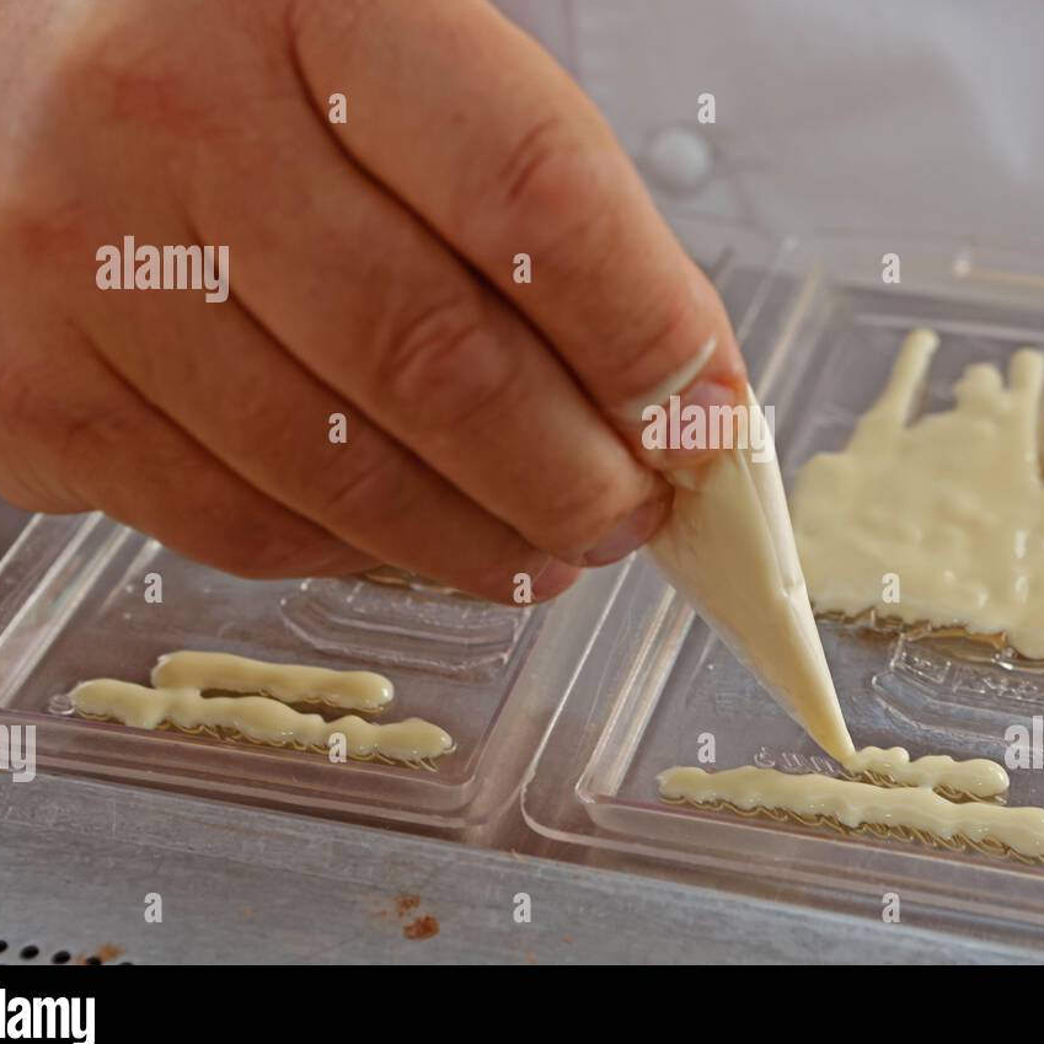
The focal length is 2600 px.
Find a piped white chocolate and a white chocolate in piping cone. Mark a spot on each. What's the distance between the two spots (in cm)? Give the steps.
Piped white chocolate: pixel (870, 807), depth ≈ 37.4 cm
White chocolate in piping cone: pixel (750, 579), depth ≈ 36.4 cm
Gap across the image ≈ 3.7 cm
Depth gap = 37.4 - 36.4 = 1.0 cm
Total distance = √(gap across the image² + depth gap²) = √(3.7² + 1.0²) = 3.8 cm
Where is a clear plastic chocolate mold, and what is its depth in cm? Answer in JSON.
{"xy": [914, 675], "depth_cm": 40.2}
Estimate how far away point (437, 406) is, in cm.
32.3
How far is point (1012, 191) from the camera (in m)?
0.485
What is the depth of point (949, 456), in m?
0.448
